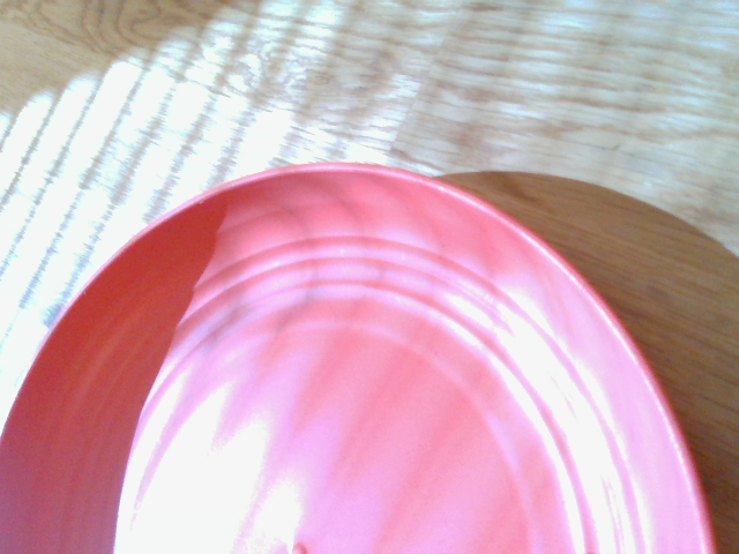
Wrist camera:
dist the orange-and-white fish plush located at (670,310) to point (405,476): Can't see any orange-and-white fish plush.
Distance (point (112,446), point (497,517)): 11.3 cm.
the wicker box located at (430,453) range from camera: Not in view.
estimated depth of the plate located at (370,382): 18.8 cm.
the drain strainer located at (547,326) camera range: Not found.
